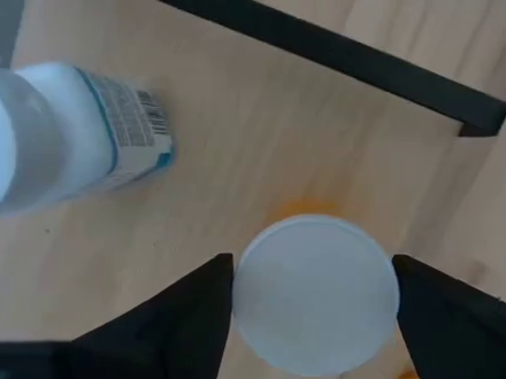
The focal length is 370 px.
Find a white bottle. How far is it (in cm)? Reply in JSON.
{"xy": [41, 133], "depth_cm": 9.2}
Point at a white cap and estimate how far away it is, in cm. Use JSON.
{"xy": [317, 294], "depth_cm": 9.7}
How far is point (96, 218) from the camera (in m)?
0.173
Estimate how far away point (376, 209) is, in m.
0.162
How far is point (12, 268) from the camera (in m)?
0.183
